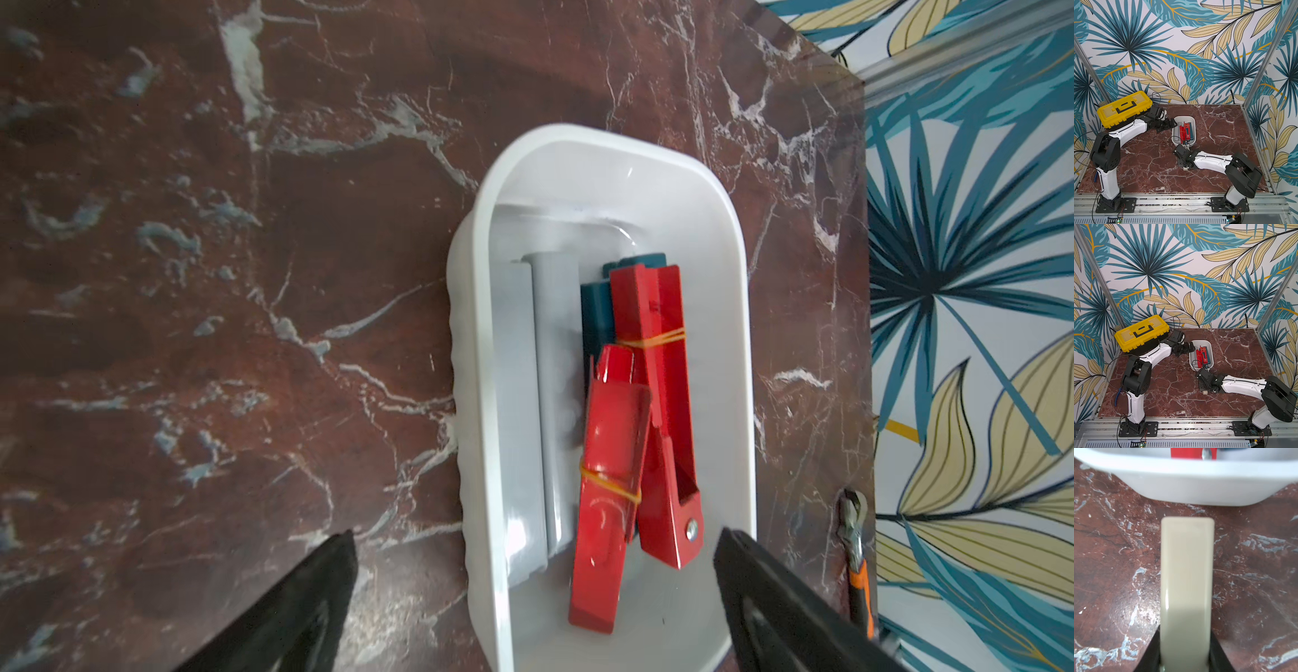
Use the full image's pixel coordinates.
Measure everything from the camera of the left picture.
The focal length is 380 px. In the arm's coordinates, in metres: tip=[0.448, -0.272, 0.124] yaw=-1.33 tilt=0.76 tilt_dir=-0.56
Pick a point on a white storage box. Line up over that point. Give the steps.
White storage box: pixel (604, 145)
Spot straight below the gripper: (413, 455)
Offset right in the picture: about 0.056 m
Offset up in the picture: about 0.125 m
Picture right, in the arm's axes = (cos(yaw), sin(yaw)) = (cos(-1.33), sin(-1.33)) = (0.238, -0.971)
Picture up, in the arm's axes = (-sin(yaw), cos(yaw)) = (0.971, 0.238)
Move = offset right * picture right + offset up * picture up = 0.056 * (0.238, -0.971) + 0.125 * (0.971, 0.238) = (0.135, -0.025) m
Target = tip + move = (0.448, -0.272) + (0.135, -0.025) = (0.583, -0.297) m
Distance to move = sqrt(0.135^2 + (-0.025)^2) = 0.137 m
Lined up already (within 0.02 m)? 0.137 >= 0.02, so no
